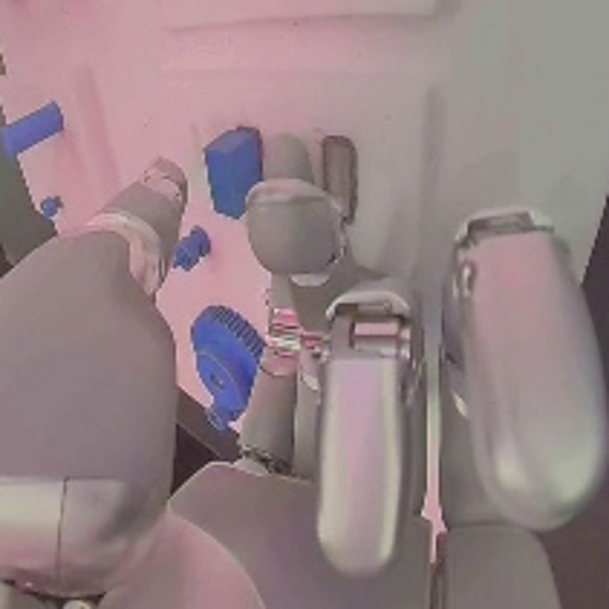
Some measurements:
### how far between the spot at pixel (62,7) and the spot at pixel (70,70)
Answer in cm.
Approximately 3.1cm.

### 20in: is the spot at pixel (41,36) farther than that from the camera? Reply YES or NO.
NO.

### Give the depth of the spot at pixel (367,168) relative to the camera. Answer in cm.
11.3cm from the camera.

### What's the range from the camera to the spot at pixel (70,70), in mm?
The depth is 170mm.

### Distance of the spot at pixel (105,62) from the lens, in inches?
Close to 6.4in.

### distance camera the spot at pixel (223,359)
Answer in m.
It's 0.206m away.

